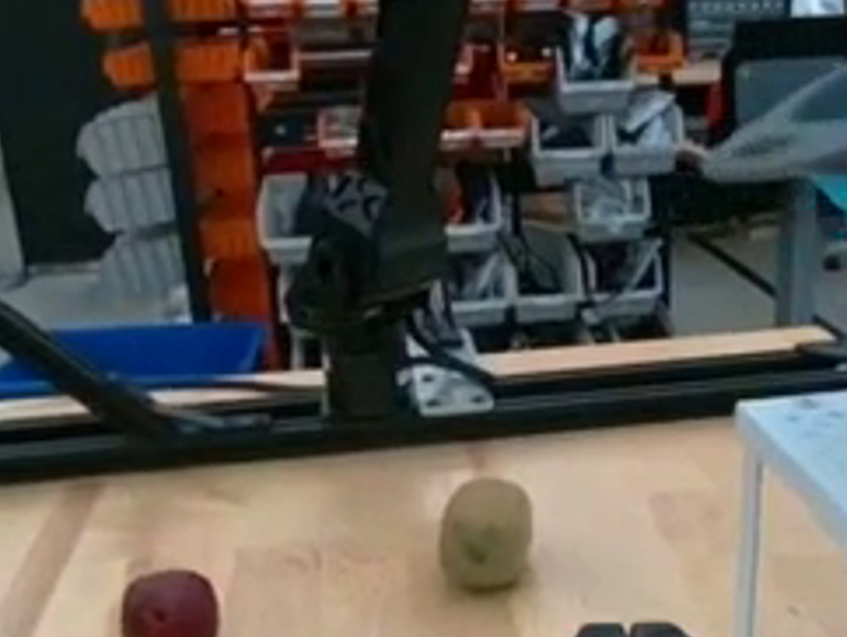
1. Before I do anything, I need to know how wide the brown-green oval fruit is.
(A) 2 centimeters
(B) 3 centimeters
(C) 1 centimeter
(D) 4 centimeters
D
